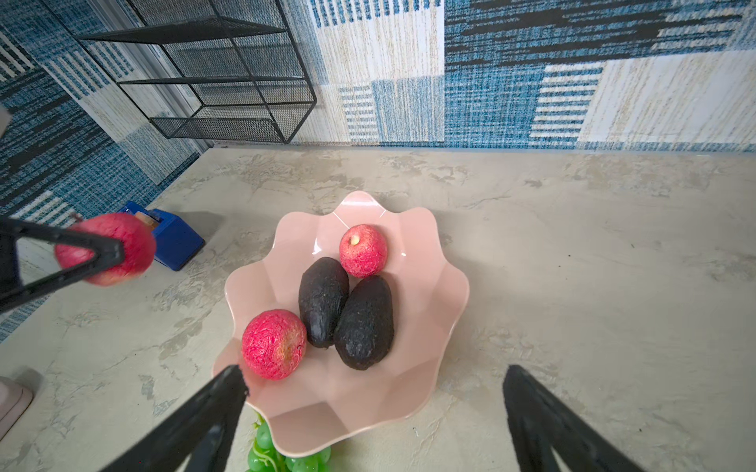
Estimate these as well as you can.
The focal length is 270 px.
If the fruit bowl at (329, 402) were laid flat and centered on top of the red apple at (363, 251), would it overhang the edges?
yes

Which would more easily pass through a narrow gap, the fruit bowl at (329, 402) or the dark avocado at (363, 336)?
the dark avocado

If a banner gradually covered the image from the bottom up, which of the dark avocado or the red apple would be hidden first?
the dark avocado

